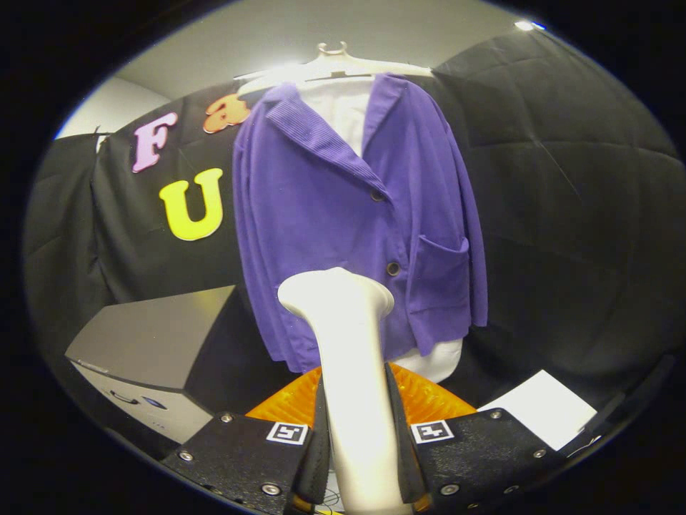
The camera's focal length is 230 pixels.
How far apart, point to point, are the white garment steamer located at 349,357 and the purple corduroy jacket located at 339,214? Measure in metres. Just the number. -> 0.249
Depth to the white garment steamer located at 349,357, please. Measure in metres. Just the number. -> 0.117
Looking at this photo, what's the depth of the spot at 459,224? Measure in metres. Just the number. -> 0.331
